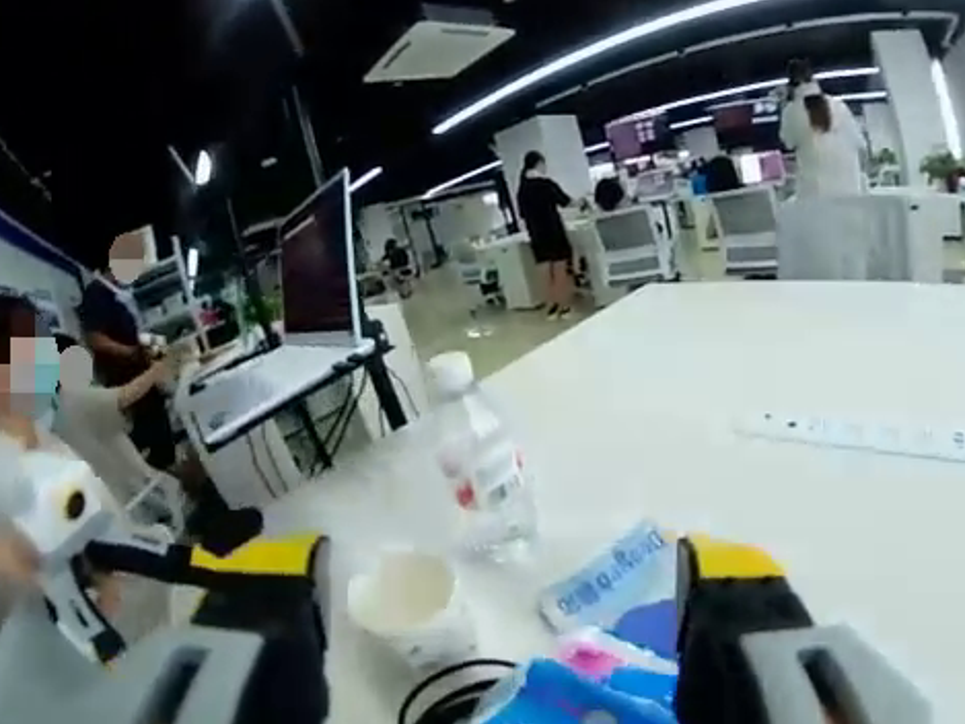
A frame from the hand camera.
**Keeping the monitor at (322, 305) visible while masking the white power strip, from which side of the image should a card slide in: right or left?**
right

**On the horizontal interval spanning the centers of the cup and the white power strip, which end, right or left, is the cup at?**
left

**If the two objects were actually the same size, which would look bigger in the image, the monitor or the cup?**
the cup

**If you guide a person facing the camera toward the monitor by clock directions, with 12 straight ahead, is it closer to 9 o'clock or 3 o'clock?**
3 o'clock

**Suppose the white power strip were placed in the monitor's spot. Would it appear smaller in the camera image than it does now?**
yes

